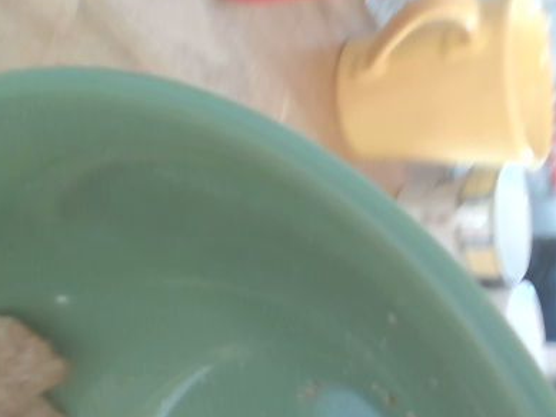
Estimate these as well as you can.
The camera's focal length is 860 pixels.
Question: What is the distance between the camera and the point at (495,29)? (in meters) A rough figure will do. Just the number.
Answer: 0.46

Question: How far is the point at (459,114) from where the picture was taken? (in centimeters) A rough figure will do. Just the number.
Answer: 48

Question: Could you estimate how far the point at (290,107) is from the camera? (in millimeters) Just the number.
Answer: 473

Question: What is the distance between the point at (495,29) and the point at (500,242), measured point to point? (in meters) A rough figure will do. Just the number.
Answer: 0.15

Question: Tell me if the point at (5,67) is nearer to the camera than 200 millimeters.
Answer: no

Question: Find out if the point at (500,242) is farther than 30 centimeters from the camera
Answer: yes

